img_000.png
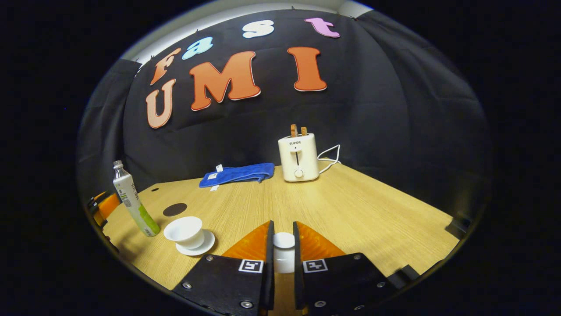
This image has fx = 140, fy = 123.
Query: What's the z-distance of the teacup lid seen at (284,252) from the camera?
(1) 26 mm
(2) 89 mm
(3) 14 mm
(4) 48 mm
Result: 2
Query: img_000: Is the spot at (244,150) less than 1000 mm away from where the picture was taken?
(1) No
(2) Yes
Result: 2
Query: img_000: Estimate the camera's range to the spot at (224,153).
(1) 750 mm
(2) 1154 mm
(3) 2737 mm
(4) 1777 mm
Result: 1
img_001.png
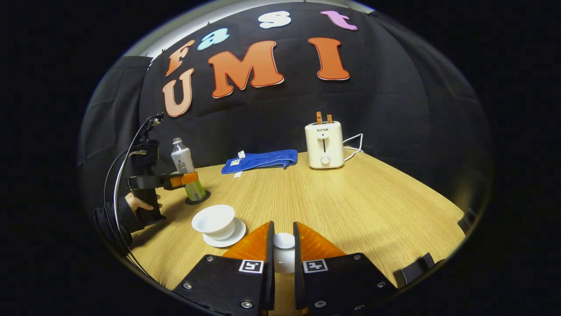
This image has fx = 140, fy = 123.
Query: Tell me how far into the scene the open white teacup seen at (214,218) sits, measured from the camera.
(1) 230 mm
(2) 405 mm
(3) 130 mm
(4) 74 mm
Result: 1
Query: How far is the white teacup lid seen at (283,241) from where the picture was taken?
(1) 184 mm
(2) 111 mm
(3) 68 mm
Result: 2
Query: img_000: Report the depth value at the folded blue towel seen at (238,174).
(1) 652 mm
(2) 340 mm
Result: 1
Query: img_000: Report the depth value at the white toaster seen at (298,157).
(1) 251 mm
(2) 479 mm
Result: 2
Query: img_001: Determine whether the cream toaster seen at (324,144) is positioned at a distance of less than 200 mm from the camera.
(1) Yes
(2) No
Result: 2
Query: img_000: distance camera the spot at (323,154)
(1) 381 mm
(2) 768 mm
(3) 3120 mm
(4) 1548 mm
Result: 2
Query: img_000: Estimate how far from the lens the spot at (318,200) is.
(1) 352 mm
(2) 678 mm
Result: 1
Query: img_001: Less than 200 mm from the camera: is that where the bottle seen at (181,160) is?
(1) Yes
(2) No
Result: 2
